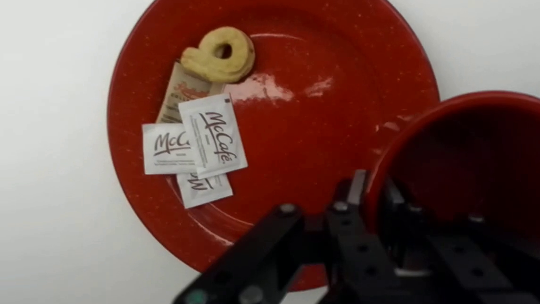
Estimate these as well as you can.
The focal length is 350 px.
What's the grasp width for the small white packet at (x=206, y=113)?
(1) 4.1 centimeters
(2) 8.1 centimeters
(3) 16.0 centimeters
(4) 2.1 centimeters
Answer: 1
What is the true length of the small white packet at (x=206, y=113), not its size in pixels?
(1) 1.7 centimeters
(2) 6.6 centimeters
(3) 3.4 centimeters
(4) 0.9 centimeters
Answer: 2
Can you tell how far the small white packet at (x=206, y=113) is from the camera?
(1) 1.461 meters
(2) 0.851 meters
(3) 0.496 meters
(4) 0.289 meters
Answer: 4
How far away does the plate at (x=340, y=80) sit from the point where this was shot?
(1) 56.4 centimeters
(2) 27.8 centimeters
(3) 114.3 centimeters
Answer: 2
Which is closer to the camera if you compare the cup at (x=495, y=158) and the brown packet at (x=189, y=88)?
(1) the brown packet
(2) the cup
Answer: 2
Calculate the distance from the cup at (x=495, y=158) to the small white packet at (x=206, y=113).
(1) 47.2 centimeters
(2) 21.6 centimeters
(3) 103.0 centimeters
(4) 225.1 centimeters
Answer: 2
